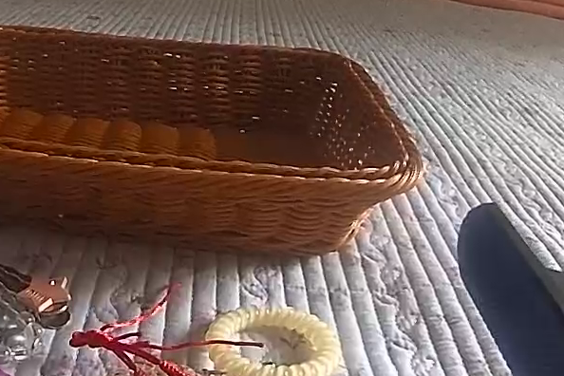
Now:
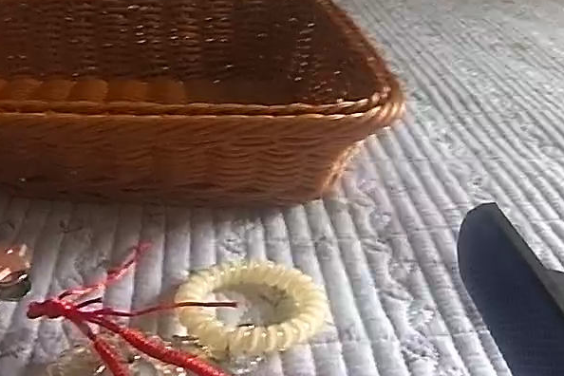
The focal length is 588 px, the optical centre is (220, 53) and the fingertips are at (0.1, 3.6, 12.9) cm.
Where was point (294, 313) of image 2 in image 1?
[312, 355]
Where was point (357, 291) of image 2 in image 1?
[367, 338]
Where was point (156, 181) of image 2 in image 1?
[187, 227]
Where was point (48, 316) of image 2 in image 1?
[89, 346]
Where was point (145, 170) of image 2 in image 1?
[180, 217]
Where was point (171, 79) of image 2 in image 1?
[199, 126]
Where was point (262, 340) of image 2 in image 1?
out of view
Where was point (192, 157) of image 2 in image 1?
[224, 208]
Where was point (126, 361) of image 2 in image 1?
out of view
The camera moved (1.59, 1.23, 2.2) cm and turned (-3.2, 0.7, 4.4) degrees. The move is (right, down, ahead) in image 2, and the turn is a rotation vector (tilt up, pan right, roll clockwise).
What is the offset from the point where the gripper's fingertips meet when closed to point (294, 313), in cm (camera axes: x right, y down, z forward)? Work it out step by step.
In image 1: (312, 355)
Lens distortion: too large to triangulate
Depth by eye: about 20.0 cm
Right of the camera: about 2.7 cm
Down from the camera: about 9.6 cm
From the fingertips = (right, down, depth) - fingertips = (2.7, 9.6, 20.0) - (0.1, 3.6, 12.9) = (2.6, 6.0, 7.1) cm
Is that point where the fingertips would close? no
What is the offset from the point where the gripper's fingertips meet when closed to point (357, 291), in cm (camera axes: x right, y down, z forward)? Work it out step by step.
In image 1: (367, 338)
Lens distortion: too large to triangulate
Depth by eye: about 21.9 cm
Right of the camera: about 5.5 cm
Down from the camera: about 9.6 cm
From the fingertips = (right, down, depth) - fingertips = (5.5, 9.6, 21.9) - (0.1, 3.6, 12.9) = (5.4, 6.0, 9.0) cm
Is that point where the fingertips would close? no
